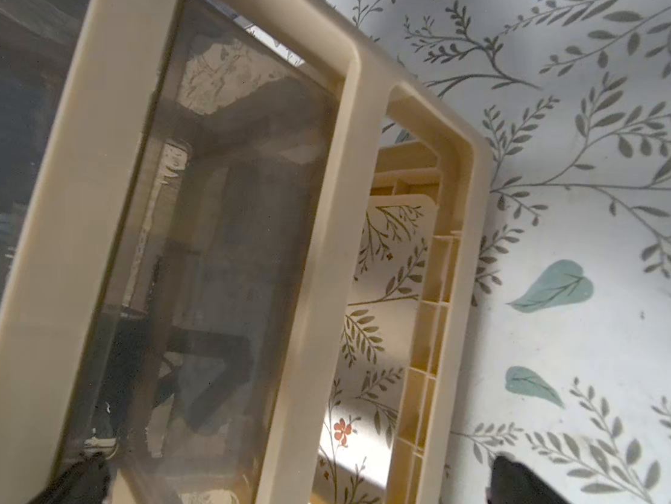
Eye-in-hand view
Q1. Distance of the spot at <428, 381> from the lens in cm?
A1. 18.1 centimeters

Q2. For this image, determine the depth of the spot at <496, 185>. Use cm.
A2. 21.0 centimeters

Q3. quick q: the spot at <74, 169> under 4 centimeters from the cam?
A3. no

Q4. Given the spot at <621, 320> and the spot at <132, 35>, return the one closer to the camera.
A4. the spot at <132, 35>

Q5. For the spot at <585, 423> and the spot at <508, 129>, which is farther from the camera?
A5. the spot at <508, 129>

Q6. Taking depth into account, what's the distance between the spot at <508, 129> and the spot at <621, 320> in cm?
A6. 9.7 centimeters

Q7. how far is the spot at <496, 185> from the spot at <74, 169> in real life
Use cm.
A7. 18.7 centimeters

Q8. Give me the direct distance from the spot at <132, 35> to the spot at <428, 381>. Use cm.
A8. 16.0 centimeters

